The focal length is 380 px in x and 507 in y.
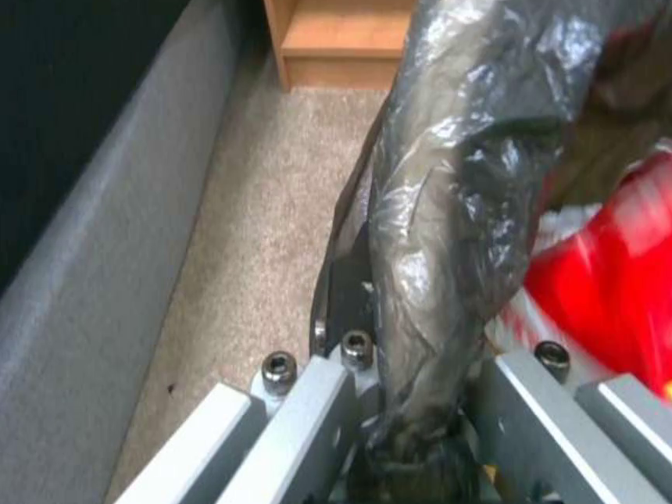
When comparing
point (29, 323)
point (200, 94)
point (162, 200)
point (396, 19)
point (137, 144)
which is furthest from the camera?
point (396, 19)

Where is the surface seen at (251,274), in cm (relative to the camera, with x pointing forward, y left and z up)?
(52.9, 11.6, -2.3)

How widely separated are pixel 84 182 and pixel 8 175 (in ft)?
0.241

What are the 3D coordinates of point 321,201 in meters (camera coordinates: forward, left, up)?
(0.575, 0.021, 0.056)

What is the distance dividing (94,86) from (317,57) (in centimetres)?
38.2

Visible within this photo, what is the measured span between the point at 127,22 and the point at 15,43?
13.0 cm

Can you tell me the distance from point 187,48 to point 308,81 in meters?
0.230

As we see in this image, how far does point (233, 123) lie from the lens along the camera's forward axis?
668 mm

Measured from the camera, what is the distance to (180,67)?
0.504 metres

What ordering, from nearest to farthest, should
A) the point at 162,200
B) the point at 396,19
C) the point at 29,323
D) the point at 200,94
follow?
the point at 29,323
the point at 162,200
the point at 200,94
the point at 396,19

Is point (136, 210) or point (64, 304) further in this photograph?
point (136, 210)

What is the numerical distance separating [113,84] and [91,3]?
5.7 centimetres

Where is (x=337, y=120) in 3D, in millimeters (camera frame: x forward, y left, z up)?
(650, -4, 167)

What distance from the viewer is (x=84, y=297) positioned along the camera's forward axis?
0.363 meters

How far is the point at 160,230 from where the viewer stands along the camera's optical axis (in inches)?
18.88

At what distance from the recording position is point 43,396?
326 millimetres

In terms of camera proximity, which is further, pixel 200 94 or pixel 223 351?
pixel 200 94

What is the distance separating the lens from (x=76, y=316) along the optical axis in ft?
1.167

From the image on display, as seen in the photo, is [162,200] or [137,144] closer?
[137,144]

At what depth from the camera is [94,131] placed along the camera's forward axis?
1.178 ft

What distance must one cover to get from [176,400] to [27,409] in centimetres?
16.5

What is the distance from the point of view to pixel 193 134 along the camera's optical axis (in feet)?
1.799

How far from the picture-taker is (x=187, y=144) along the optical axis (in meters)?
0.534
